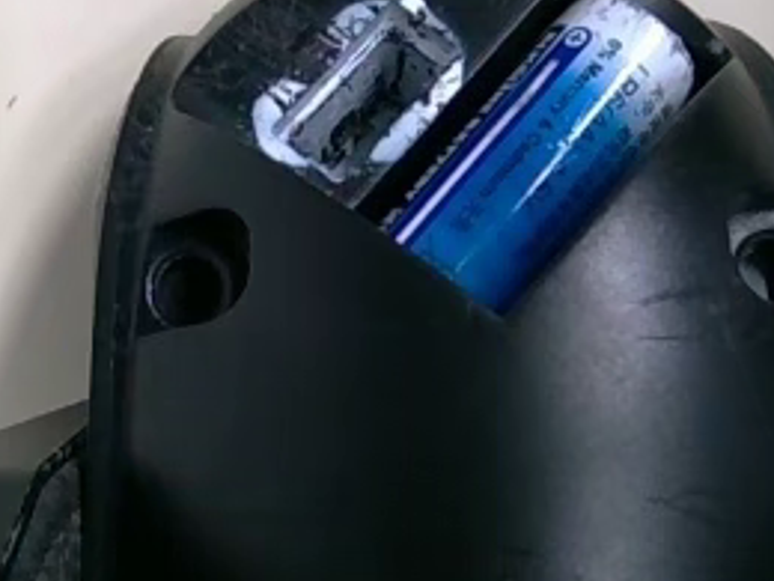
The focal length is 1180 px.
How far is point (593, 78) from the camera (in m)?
0.086
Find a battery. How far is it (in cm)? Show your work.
Pixel: (540, 141)
Edge pixels: (493, 99), (606, 195)
Apparent size = √((606 - 493)² + (195 - 99)²) = 148 px
Actual size ≈ 1.1 cm
Depth = focal length × actual size / apparent size = 1180 × 1.1 / 148 = 8.8 cm
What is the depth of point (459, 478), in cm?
7.9
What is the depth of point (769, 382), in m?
0.081
